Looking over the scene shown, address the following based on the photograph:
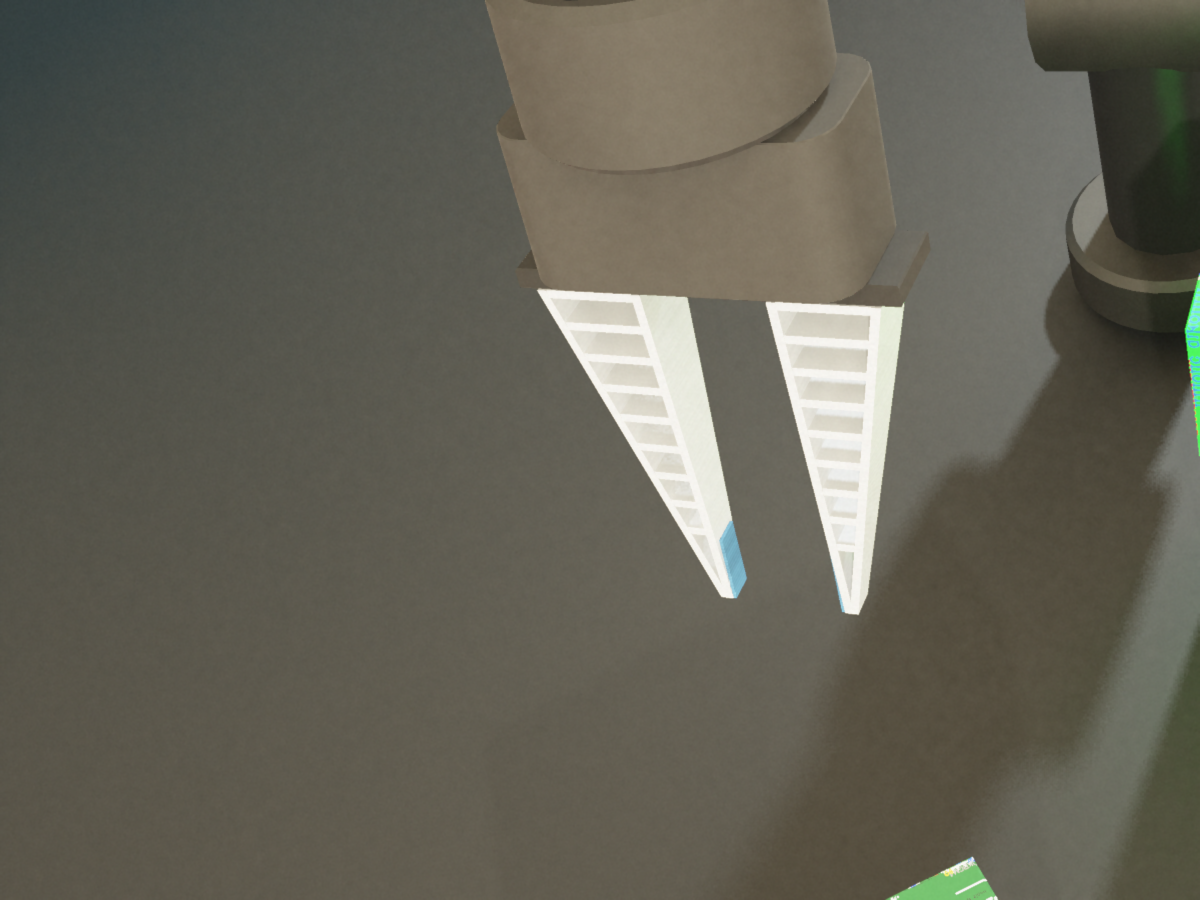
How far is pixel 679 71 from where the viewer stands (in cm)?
38.8

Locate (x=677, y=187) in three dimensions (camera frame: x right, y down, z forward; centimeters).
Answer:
(1.7, -5.9, 42.3)

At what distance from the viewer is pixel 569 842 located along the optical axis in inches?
32.89

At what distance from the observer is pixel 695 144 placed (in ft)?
1.308

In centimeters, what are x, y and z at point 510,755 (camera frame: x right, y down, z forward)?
(-4.2, 14.2, 87.7)

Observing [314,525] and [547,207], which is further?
[314,525]

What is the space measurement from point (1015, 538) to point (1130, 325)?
13.6 cm

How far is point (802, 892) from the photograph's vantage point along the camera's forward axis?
78.5 centimetres

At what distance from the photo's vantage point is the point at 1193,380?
70.7cm

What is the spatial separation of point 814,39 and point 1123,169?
52.3cm

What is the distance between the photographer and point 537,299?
108.7cm

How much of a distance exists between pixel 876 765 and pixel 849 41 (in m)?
0.520

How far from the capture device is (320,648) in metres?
0.958

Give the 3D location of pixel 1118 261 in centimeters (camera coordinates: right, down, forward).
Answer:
(25.3, -9.2, 92.0)

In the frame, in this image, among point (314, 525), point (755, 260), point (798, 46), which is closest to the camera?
point (798, 46)

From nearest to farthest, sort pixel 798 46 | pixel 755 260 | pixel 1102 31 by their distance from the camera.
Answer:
1. pixel 798 46
2. pixel 755 260
3. pixel 1102 31

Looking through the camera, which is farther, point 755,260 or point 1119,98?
point 1119,98

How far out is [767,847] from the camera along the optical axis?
80.4cm

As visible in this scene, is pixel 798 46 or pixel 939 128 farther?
pixel 939 128

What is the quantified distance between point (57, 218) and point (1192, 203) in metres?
0.771

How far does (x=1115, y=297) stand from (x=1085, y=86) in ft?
0.644

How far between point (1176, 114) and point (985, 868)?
34.7 cm

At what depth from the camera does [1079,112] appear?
1053 mm
